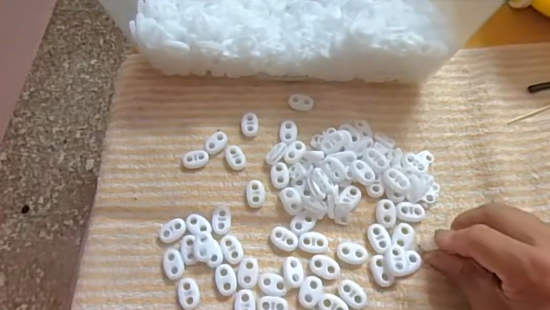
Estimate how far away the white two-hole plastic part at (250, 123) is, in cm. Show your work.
Opposite edges: (249, 112), (249, 137)
True size ≈ 2.2 cm
Size in pixels = 137 − 112 = 25 px
Focal length ≈ 420 px
Distance = focal length × true size / size in pixels = 420 × 2.2 / 25 = 37.0 cm
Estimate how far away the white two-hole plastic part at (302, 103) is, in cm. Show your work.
Opposite edges: (288, 100), (313, 105)
True size ≈ 2.4 cm
Size in pixels = √((313 − 288)² + (105 − 100)²) = 25 px
Distance = focal length × true size / size in pixels = 420 × 2.4 / 25 = 40.3 cm
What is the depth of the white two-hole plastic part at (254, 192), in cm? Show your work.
Opposite edges: (255, 179), (255, 208)
True size ≈ 2.4 cm
Size in pixels = 208 − 179 = 29 px
Distance = focal length × true size / size in pixels = 420 × 2.4 / 29 = 34.8 cm
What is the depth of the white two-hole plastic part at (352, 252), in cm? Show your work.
Opposite edges: (336, 253), (368, 253)
True size ≈ 2.4 cm
Size in pixels = 368 − 336 = 32 px
Distance = focal length × true size / size in pixels = 420 × 2.4 / 32 = 31.5 cm
